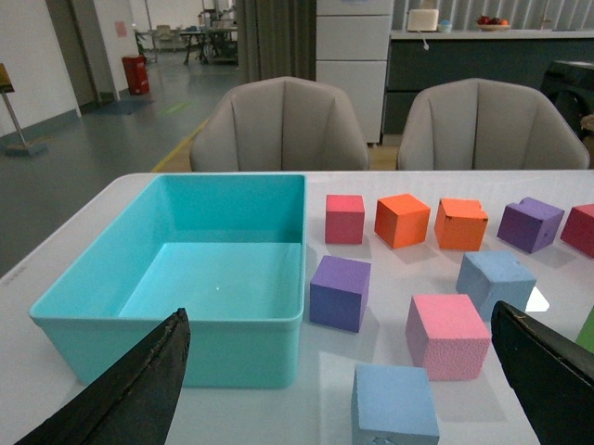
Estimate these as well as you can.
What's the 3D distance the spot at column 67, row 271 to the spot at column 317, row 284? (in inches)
Straight line: 9.9 inches.
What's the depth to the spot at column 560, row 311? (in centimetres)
The camera is 45.7 centimetres from the spot at column 560, row 311.
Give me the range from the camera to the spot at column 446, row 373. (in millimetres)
About 365 millimetres.
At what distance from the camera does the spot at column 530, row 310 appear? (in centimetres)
Depth: 45.8 centimetres.
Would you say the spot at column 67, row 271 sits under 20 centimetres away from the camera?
No.
